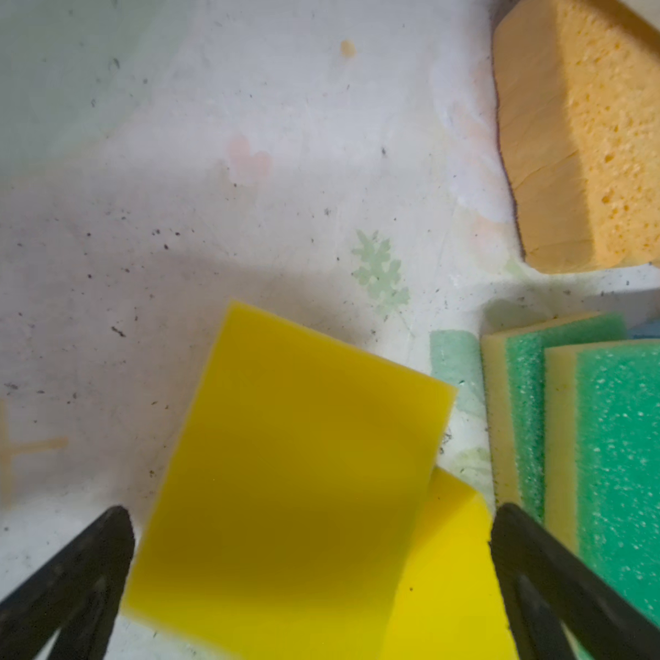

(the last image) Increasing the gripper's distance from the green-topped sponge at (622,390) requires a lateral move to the left.
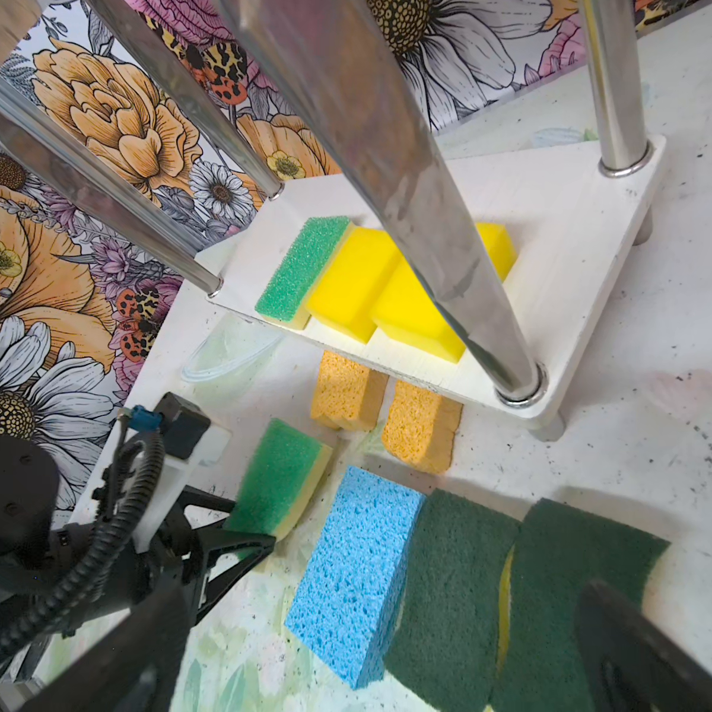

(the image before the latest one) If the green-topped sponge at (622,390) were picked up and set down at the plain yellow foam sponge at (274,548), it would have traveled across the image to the left.
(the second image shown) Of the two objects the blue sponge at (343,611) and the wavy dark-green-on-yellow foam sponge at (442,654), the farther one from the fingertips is the blue sponge.
